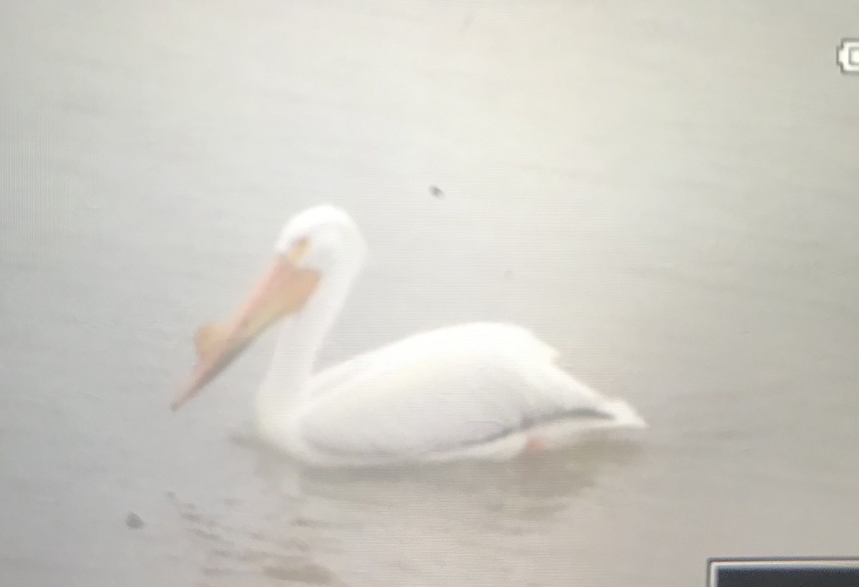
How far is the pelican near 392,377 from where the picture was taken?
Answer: 171.0 cm
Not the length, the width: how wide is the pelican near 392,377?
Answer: 36.8 cm
